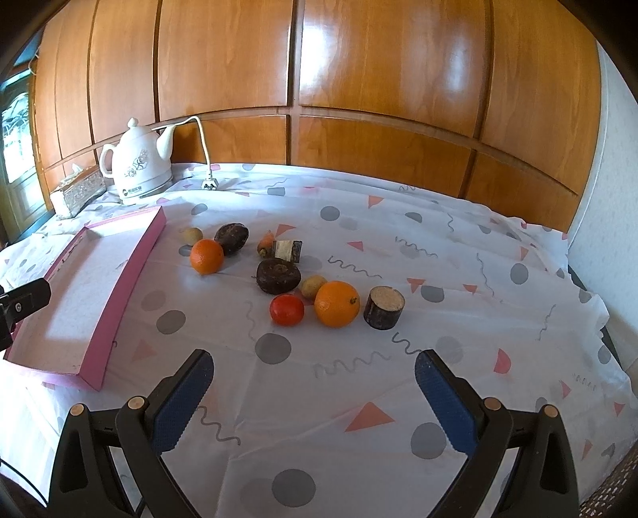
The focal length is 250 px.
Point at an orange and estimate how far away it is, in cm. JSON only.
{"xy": [337, 303], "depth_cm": 20.1}
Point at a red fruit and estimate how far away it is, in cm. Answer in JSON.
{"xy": [286, 308], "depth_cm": 20.6}
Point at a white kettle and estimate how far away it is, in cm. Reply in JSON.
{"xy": [140, 168], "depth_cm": 38.8}
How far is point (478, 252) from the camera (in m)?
0.288
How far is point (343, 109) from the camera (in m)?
0.396
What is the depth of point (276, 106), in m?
0.410
